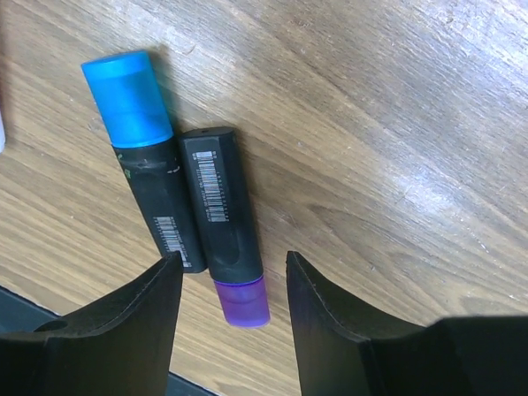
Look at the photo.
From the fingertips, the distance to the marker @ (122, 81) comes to 0.082 metres.
